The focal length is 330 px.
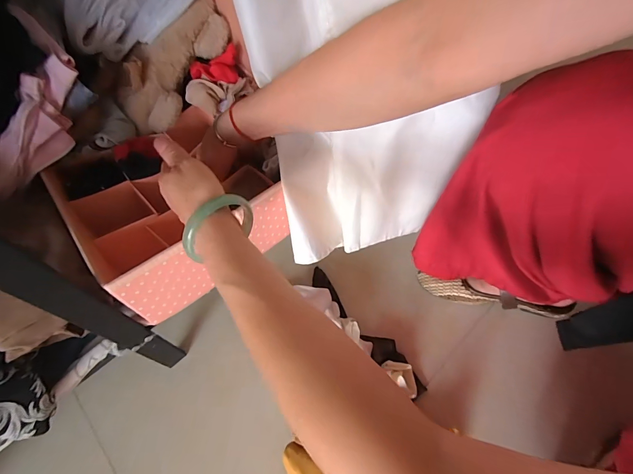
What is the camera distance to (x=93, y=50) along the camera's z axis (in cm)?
45.0

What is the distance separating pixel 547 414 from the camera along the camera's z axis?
481mm

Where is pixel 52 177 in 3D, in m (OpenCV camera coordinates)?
(-0.319, -0.073, 0.404)

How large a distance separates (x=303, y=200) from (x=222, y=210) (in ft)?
0.504

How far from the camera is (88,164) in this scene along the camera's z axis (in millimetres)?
437

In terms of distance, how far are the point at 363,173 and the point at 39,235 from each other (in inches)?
13.73

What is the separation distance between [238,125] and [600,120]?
29.8cm

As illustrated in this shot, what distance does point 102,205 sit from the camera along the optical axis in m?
0.417

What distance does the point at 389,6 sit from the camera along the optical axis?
250 mm

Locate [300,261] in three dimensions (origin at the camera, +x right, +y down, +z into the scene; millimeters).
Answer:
(-20, 31, 431)

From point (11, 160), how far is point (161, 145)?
0.196 m

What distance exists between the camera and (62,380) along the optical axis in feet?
1.200

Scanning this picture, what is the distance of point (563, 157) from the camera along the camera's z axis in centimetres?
21.3

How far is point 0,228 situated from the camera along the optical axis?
35.1cm

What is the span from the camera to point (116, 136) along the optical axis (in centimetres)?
45.4

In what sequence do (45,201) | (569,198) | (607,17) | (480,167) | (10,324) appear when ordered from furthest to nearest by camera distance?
(45,201)
(10,324)
(480,167)
(569,198)
(607,17)

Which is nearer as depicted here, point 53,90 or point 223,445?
point 53,90

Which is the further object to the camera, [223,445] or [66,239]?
[223,445]

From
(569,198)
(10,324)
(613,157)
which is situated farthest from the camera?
(10,324)

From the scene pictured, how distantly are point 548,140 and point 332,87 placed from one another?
16.5 cm

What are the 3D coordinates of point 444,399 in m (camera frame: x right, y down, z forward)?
(0.190, 0.242, 0.496)

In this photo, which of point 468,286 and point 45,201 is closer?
point 45,201

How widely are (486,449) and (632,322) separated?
0.226 meters
